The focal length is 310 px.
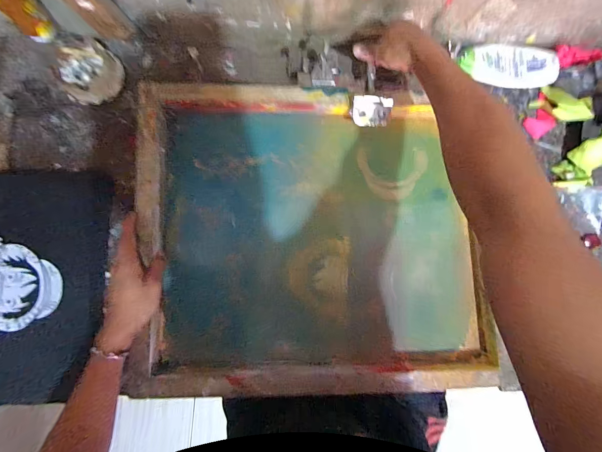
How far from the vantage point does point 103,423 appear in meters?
0.378

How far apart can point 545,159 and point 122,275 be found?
696 mm

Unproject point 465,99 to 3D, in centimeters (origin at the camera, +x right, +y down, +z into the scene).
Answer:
(16.2, -12.5, 30.9)

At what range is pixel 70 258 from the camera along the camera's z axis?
0.464 m

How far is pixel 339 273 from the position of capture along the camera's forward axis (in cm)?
49.8

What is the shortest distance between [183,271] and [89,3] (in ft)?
1.364

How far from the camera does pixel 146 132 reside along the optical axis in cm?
47.0

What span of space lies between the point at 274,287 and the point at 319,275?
72 mm

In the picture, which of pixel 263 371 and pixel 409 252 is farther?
pixel 409 252

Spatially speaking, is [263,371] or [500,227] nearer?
[500,227]

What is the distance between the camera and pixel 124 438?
516mm

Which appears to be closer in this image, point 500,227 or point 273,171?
point 500,227

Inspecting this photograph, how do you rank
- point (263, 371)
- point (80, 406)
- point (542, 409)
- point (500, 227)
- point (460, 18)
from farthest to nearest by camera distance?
point (460, 18) > point (263, 371) > point (80, 406) > point (500, 227) > point (542, 409)

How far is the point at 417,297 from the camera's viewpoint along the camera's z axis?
0.503m

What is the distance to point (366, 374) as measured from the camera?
0.451 meters

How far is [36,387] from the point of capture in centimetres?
43.4

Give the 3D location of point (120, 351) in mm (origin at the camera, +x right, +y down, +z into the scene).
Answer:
(-232, 162, 405)

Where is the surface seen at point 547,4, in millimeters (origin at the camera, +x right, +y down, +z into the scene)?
(364, -327, 464)

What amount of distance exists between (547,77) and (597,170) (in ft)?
0.609

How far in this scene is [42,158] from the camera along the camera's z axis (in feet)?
1.604

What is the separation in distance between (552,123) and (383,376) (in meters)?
0.504

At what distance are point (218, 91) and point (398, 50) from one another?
274 mm

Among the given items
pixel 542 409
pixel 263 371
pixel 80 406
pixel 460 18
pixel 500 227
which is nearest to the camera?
pixel 542 409
